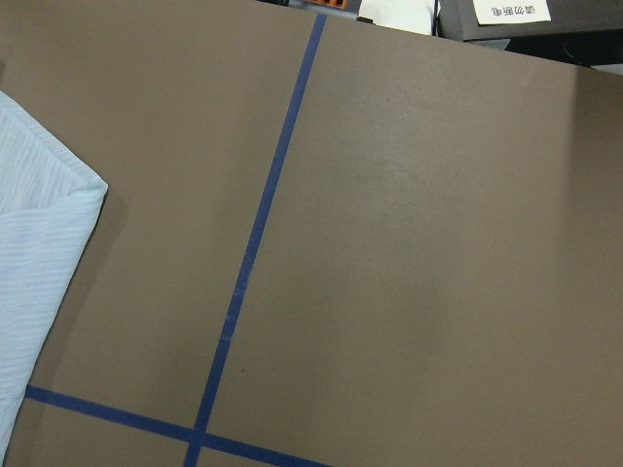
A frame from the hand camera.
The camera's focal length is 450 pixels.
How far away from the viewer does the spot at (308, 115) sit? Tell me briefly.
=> It's roughly 41.8 cm from the lens.
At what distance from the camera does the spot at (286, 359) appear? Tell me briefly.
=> Its depth is about 36.4 cm.
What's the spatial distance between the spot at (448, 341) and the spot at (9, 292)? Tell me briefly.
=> ~36.8 cm
